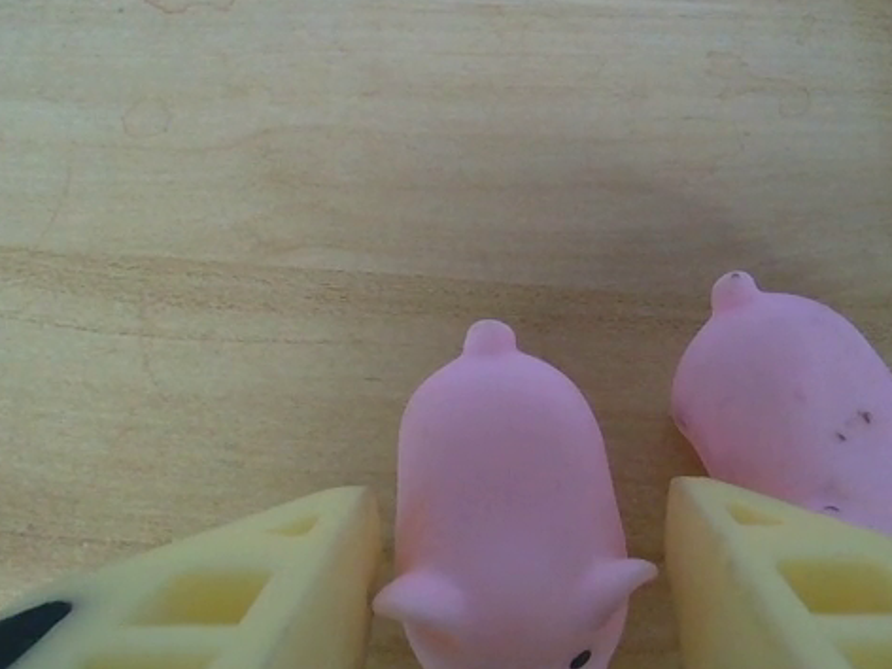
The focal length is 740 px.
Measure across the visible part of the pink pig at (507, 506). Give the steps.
Real size ≈ 2.8 cm
Opposite edges: (400, 491), (621, 523)
Apparent size = √((621 − 400)² + (523 − 491)²) = 223 px
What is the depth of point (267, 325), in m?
0.13
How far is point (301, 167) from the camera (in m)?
0.14
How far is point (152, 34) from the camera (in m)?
0.16
